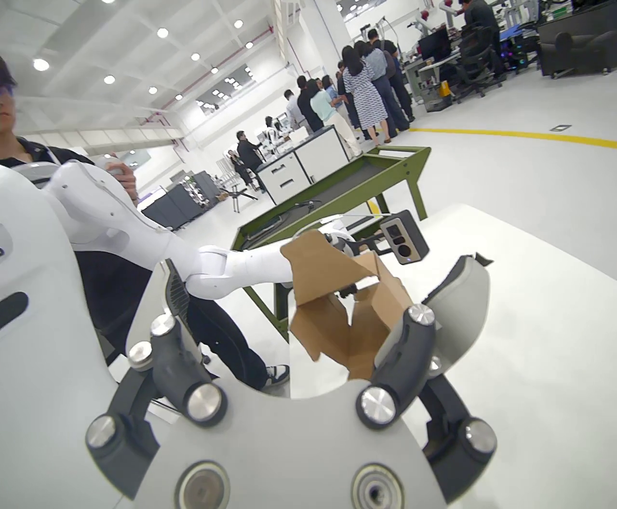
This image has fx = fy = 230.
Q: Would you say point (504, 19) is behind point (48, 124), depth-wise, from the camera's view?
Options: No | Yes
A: No
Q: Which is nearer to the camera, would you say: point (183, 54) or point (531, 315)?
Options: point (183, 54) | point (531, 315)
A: point (531, 315)
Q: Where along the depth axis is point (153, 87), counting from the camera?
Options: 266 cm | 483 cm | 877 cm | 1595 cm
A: 483 cm
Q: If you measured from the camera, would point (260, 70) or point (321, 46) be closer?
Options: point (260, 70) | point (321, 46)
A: point (321, 46)
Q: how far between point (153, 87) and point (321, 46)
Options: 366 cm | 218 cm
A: 366 cm
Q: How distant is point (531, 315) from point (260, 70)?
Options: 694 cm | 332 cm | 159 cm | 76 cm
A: 694 cm
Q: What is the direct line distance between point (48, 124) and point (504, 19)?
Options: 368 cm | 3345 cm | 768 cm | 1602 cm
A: 768 cm
